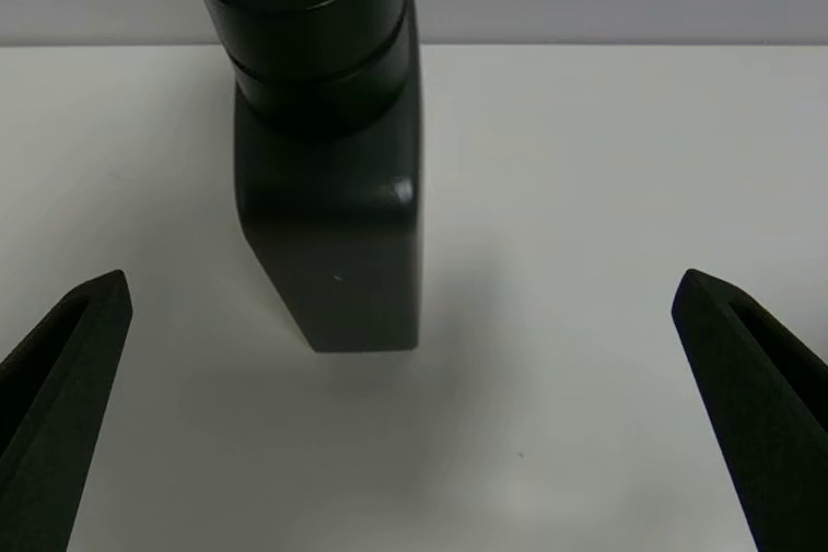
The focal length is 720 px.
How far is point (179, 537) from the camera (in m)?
0.231
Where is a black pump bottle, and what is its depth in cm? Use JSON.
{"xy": [333, 221], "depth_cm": 13.1}
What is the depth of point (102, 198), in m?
0.282
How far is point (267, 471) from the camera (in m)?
0.236
